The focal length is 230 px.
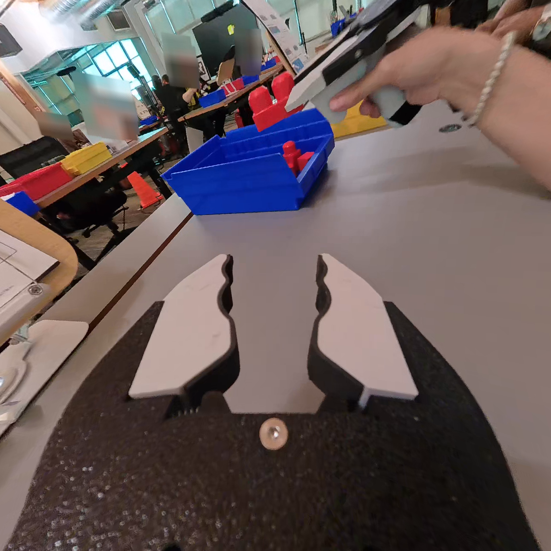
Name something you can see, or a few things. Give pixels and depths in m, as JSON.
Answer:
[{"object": "dark screen", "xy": [220, 38], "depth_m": 4.733}, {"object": "grey tabletop", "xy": [417, 238], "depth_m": 0.276}, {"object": "orange cone", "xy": [143, 190], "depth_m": 3.084}]

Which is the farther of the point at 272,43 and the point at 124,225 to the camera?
the point at 124,225

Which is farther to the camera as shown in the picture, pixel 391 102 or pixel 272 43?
pixel 272 43

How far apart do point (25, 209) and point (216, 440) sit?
1.690 meters

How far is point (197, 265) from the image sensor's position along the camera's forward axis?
387 mm

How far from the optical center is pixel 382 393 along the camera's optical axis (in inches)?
2.39

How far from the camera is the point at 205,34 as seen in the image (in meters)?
4.723

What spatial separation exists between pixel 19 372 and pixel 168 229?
33.5cm

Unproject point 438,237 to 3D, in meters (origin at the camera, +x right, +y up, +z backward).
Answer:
(0.188, 0.044, -0.267)

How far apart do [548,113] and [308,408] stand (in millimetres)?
337

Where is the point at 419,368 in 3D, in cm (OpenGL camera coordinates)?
(4.1, -2.7, -6.6)

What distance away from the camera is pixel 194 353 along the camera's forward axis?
0.070 meters

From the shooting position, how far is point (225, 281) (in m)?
0.100

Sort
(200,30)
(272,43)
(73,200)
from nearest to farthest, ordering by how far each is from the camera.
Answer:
(272,43) → (73,200) → (200,30)

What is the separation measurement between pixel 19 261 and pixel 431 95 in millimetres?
503

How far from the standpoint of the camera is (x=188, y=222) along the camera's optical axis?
0.518m

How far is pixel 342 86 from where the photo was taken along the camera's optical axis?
256 mm

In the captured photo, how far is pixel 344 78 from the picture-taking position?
25.1 centimetres
